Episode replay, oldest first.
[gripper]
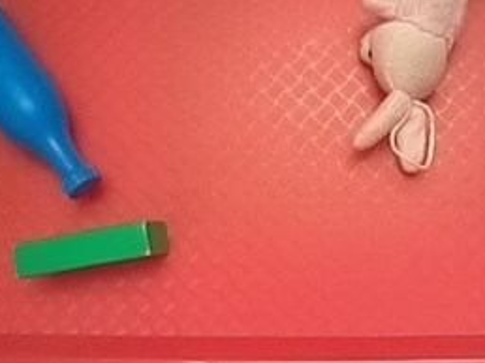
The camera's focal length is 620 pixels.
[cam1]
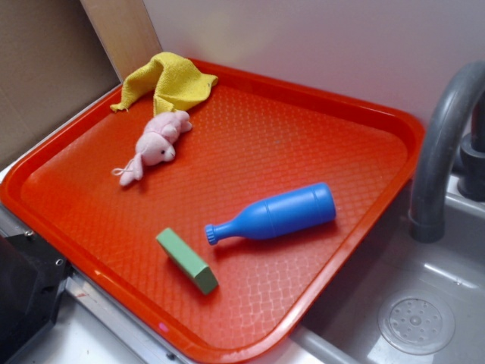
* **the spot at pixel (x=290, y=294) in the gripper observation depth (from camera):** 12 inches
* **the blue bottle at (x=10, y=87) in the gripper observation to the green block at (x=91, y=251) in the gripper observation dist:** 3 inches
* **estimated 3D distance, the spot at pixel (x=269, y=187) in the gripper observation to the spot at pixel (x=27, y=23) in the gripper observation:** 6 inches
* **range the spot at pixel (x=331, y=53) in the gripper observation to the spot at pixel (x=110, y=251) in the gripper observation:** 6 inches
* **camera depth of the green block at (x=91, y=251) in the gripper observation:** 12 inches
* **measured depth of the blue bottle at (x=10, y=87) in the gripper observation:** 12 inches
